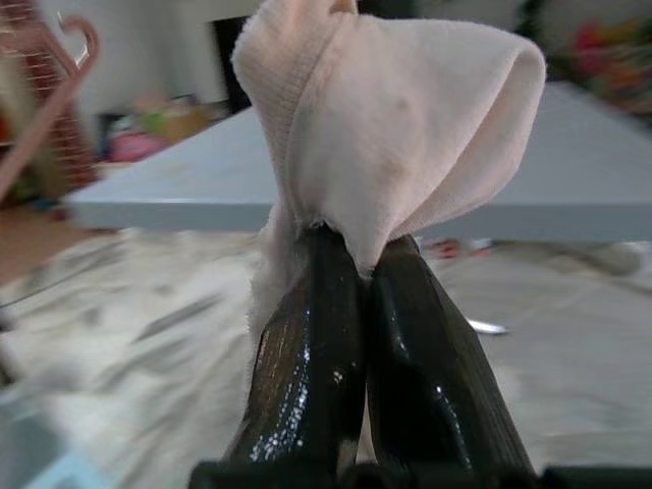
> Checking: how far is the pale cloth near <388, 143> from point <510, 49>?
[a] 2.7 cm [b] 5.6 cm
[a] 2.7 cm
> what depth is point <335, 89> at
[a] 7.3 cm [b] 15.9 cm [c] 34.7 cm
[a] 7.3 cm
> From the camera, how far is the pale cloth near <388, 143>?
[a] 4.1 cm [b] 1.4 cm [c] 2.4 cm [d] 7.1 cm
[d] 7.1 cm
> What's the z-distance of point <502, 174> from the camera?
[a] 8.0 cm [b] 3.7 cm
[a] 8.0 cm
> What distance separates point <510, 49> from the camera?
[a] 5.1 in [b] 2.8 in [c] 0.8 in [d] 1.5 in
[b] 2.8 in
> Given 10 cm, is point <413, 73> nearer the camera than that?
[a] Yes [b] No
[a] Yes
